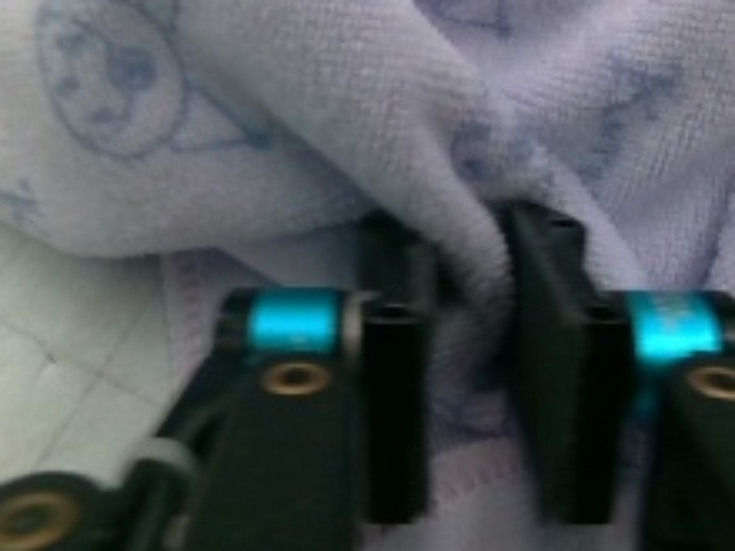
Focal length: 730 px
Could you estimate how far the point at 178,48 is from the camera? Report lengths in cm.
Around 8.5 cm.
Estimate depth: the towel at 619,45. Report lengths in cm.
Around 9.3 cm.
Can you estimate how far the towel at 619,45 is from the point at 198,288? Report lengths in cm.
Around 6.5 cm.
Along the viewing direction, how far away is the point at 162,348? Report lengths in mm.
Around 114 mm.
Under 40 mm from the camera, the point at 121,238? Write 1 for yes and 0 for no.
0
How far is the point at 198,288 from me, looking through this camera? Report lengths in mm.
Around 101 mm.
